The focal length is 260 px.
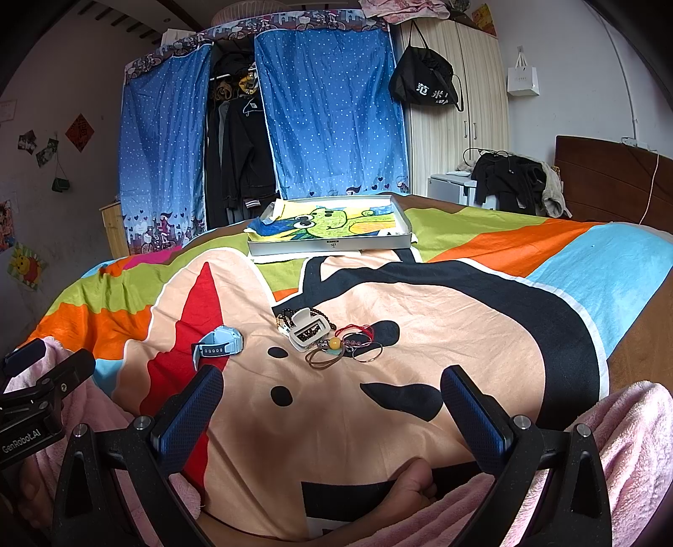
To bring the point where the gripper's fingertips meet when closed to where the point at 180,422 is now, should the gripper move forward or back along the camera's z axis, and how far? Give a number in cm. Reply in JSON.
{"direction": "back", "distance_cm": 6.1}

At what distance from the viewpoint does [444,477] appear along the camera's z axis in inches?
6.80

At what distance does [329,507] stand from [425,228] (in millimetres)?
563

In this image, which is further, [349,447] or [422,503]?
[349,447]

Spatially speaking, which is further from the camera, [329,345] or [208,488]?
[329,345]

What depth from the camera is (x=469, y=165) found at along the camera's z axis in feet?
3.542

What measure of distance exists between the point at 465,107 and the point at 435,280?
1.260 meters

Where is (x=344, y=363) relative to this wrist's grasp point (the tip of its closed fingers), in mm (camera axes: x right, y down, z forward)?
(14, 55, 199)

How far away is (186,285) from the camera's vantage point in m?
0.486

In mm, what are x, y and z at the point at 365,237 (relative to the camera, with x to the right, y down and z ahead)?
(65, -110, 497)

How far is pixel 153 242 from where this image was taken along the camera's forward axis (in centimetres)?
123.4

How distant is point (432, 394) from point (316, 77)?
1354mm

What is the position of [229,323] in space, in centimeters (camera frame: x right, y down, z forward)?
(-18.0, 5.3, 42.5)

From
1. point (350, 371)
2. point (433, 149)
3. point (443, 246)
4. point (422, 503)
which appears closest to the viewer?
point (422, 503)

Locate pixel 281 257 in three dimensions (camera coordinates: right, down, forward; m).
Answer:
(-0.104, -0.073, 0.521)

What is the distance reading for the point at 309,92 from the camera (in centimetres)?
97.1

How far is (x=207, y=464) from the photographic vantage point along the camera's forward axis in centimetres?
18.5

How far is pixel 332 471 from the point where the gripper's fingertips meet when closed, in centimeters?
14.3

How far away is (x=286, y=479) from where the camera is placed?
18.9 cm

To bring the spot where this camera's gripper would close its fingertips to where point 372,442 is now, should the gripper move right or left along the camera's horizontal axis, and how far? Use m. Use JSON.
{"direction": "right", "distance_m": 0.038}

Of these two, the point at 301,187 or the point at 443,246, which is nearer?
the point at 443,246

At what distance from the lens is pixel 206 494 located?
0.159 metres

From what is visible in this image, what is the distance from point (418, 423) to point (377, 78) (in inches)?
53.84

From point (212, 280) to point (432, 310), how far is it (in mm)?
423

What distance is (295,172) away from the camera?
1.142 metres

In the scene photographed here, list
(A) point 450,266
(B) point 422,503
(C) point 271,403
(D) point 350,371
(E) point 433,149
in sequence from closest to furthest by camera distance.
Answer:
(B) point 422,503, (C) point 271,403, (D) point 350,371, (A) point 450,266, (E) point 433,149

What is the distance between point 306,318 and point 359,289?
0.363 feet
